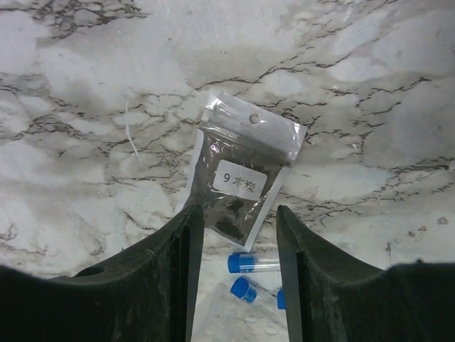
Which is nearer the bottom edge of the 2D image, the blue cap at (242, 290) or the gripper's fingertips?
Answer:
the blue cap at (242, 290)
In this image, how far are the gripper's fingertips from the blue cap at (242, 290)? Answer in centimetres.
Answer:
9.9 centimetres
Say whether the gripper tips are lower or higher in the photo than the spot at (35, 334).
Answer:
higher
